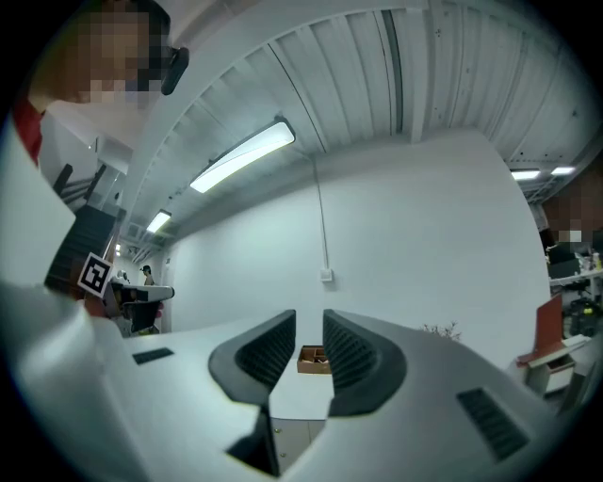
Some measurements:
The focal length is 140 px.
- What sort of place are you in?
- I'm in an indoor workspace with plain white walls and a ribbed ceiling.
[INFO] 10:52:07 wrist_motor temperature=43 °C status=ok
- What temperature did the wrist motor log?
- 43 °C
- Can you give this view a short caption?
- Gripper's wide-angle view of a white-walled workspace
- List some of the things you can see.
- Black gripper fingers, ceiling lights, a square black-and-white marker, a small brown box, people
- I'd like to know the distance between the wooden organiser seen at (x=314, y=358) and the spot at pixel (x=412, y=300). In centimeters, please.
- Measured point to point, the wooden organiser seen at (x=314, y=358) and the spot at pixel (x=412, y=300) are 71 cm apart.
